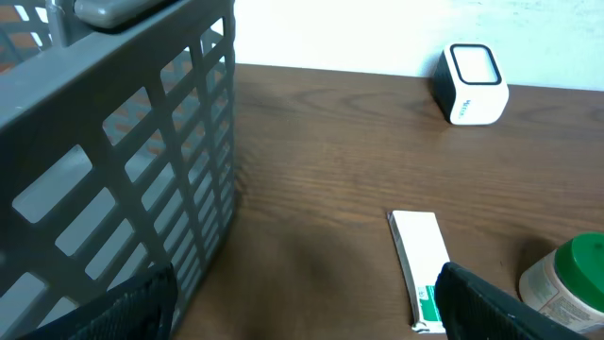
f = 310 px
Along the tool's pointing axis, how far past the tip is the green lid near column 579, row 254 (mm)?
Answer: 130 mm
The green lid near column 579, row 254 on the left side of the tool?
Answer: no
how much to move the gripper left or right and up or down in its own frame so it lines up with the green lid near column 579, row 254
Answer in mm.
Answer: right by 234 mm, then down by 105 mm
